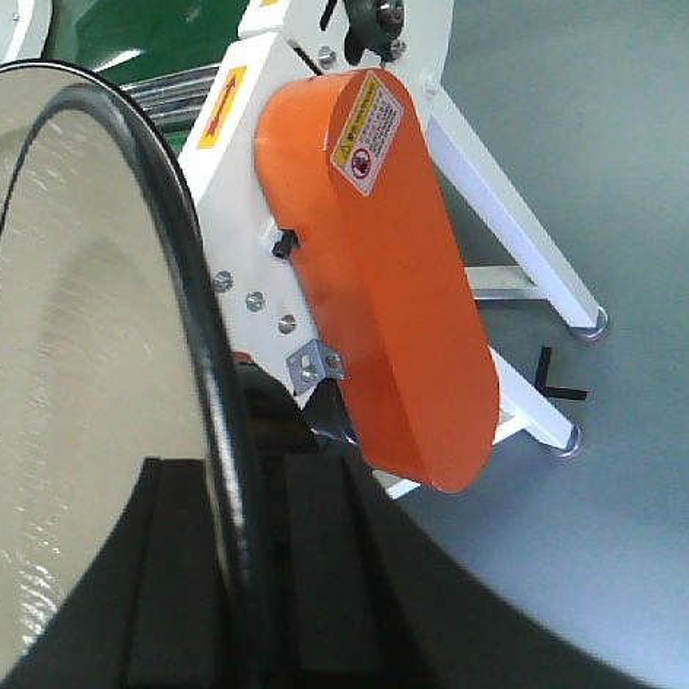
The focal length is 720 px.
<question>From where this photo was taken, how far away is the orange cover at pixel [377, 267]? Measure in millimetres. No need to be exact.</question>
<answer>590 mm</answer>
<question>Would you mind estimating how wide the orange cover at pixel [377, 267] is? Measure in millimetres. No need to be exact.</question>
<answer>144 mm</answer>
